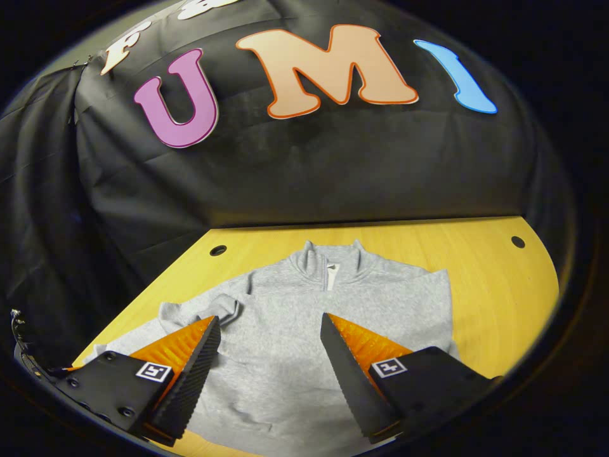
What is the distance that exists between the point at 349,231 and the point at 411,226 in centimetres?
16.5

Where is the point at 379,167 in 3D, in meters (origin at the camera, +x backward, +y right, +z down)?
(-0.432, 0.178, -0.159)

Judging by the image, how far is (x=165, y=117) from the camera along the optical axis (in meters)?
0.383

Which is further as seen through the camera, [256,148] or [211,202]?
[211,202]

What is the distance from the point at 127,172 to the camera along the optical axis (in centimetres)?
46.9

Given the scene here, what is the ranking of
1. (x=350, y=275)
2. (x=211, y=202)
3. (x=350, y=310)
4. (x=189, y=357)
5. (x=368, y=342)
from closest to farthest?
(x=189, y=357)
(x=368, y=342)
(x=350, y=310)
(x=350, y=275)
(x=211, y=202)

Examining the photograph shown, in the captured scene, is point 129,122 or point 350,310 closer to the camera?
point 350,310

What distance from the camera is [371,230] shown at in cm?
48.5

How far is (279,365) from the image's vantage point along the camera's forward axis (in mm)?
208

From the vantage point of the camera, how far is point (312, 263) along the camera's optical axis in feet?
1.263

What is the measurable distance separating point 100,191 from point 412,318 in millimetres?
1020

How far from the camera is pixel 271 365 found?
0.684ft

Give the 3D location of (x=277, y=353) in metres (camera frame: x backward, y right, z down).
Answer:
(-0.229, -0.029, 0.195)

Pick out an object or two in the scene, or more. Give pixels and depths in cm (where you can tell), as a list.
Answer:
- black cloth wall (306,171): 47.2 cm
- yellow table (490,298)

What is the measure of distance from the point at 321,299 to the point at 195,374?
0.264 m

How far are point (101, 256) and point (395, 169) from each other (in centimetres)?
108.6

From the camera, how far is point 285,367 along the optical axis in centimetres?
20.5

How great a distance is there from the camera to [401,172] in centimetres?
42.4
